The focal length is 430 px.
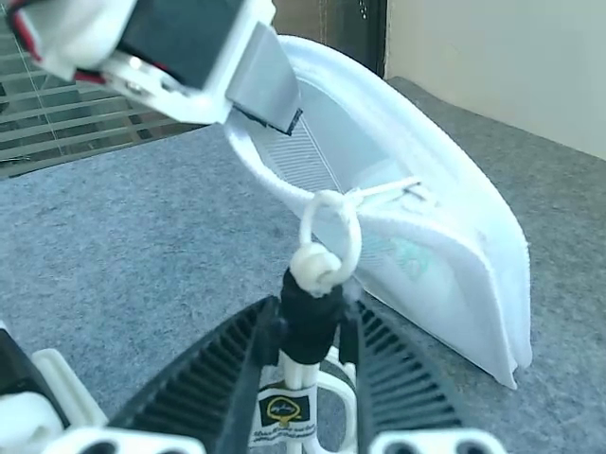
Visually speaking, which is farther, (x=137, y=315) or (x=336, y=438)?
(x=137, y=315)

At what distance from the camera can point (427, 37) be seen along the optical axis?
69.6 centimetres

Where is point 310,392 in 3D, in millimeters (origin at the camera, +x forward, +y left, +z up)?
(134, 2, -52)

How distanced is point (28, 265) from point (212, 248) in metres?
0.164

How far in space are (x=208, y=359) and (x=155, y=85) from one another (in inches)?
2.82

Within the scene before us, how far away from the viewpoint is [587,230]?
38.5 centimetres

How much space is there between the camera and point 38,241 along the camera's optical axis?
0.414 m

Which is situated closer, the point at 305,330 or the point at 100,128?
the point at 305,330

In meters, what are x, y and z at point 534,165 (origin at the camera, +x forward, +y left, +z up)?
(0.491, -0.251, 0.072)

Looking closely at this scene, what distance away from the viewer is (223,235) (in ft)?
1.331

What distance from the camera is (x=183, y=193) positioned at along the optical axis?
47.7 centimetres

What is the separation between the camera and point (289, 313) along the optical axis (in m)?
0.122

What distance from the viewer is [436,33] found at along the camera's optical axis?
0.676m

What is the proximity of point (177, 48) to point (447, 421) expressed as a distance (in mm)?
111

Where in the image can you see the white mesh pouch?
[445,237]

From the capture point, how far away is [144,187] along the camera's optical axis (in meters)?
0.495

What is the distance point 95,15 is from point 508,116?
59.6 cm

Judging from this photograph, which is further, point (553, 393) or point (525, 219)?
point (525, 219)
